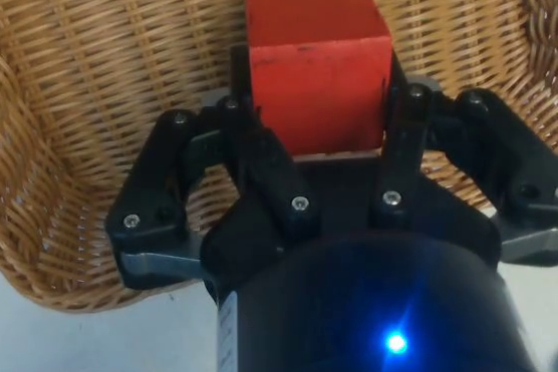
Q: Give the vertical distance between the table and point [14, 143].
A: Its height is 3.7cm.
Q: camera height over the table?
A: It's 29.0cm up.
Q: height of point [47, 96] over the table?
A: It's 1.6cm up.
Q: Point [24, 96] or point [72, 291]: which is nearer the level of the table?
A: Point [24, 96] is lower.
